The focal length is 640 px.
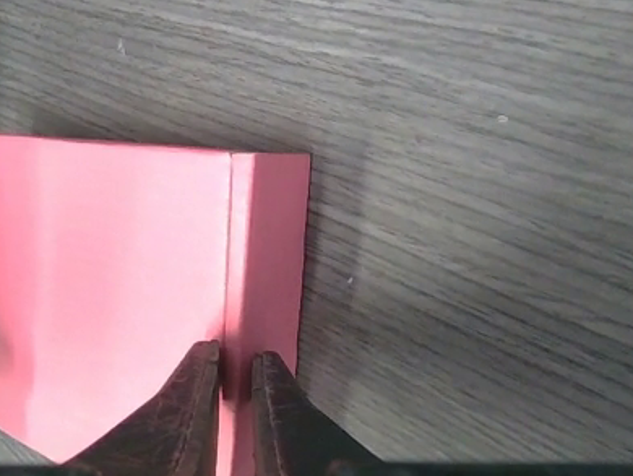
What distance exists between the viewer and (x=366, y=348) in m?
0.152

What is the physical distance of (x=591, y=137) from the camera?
0.120 metres

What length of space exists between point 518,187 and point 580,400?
0.139 ft

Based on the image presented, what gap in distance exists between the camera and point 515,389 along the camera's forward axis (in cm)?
13.2

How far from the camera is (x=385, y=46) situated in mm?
142

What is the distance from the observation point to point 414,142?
14.0cm

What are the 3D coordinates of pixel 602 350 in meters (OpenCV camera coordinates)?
(0.053, 0.021, 0.122)

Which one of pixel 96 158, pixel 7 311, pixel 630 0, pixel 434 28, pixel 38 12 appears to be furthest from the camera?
pixel 38 12

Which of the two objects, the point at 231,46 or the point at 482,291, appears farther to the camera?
the point at 231,46

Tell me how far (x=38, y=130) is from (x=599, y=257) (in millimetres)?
189

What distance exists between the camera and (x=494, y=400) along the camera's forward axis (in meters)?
0.135

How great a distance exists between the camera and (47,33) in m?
0.215

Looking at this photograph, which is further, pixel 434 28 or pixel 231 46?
pixel 231 46

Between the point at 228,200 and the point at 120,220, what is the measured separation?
36mm

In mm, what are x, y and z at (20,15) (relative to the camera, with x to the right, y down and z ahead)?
(-107, -80, 224)

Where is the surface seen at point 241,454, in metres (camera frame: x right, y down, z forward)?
(-0.018, 0.052, 0.149)

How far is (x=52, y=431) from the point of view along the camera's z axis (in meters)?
0.189

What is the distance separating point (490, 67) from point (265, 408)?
0.258ft

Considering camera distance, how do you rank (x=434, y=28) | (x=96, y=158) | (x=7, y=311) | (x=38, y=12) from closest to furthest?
(x=434, y=28), (x=96, y=158), (x=7, y=311), (x=38, y=12)

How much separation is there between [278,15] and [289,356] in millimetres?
84

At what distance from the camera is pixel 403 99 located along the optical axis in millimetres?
141
